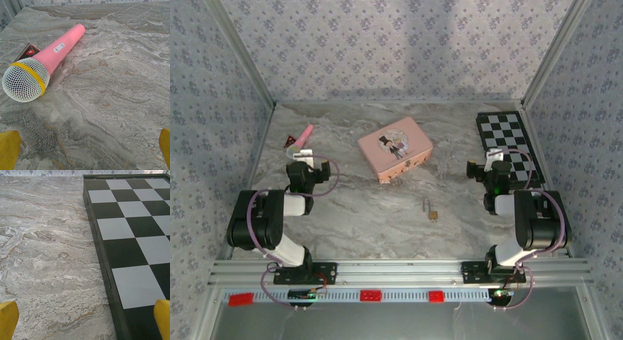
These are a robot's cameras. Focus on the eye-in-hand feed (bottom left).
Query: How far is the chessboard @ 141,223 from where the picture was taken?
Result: 18.4 cm
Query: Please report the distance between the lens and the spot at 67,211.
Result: 26.3 cm
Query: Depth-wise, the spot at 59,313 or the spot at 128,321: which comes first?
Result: The spot at 128,321
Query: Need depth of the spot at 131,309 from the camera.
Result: 11.3 cm
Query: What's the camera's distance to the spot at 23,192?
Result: 30.2 cm
